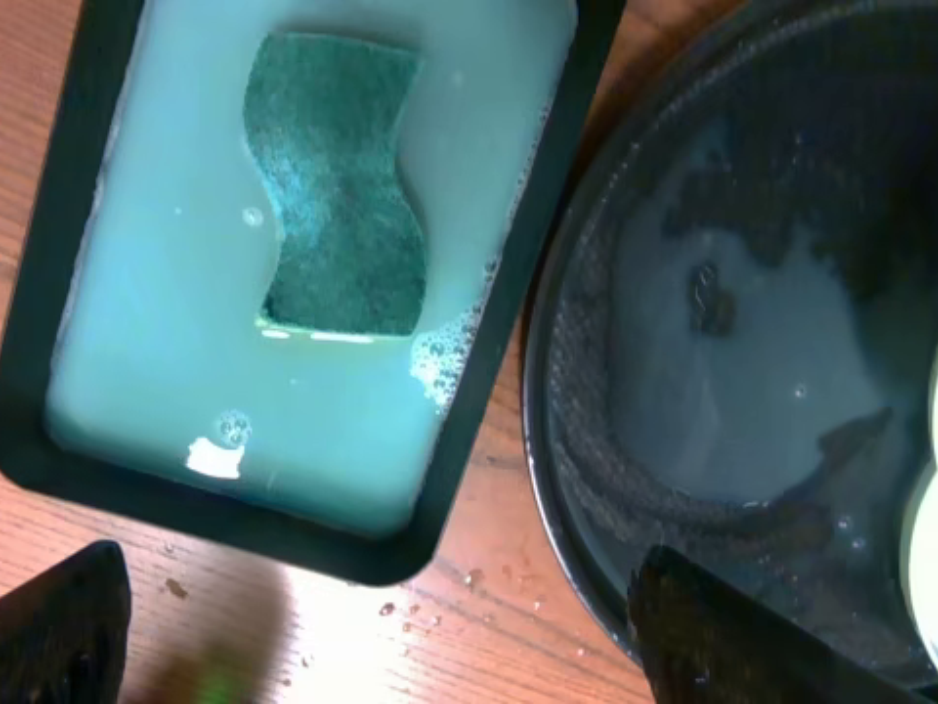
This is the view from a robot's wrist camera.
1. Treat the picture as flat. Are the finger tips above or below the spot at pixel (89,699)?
Above.
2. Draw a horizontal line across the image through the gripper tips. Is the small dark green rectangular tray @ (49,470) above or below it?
Above.
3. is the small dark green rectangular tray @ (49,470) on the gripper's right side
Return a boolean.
False
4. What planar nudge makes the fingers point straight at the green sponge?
Left 1.9 centimeters, up 5.9 centimeters.
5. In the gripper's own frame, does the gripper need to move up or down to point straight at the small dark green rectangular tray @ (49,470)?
Down.
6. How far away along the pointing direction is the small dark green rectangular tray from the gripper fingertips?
About 14.4 centimeters.
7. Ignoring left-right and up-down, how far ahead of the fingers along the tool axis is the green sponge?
About 19.1 centimeters.
